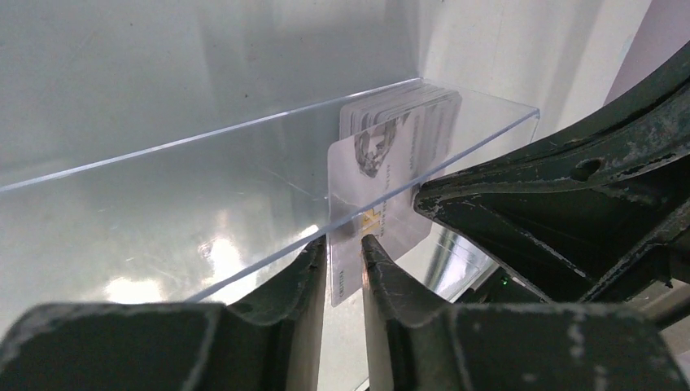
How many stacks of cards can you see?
Just one stack

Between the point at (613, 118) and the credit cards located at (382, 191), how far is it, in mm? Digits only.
84

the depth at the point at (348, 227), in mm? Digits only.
146

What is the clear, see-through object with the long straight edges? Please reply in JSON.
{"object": "clear plastic tray"}

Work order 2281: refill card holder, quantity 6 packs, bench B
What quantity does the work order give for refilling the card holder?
The work order gives a quantity of 6 packs.

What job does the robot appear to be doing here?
Handling a card from a stack

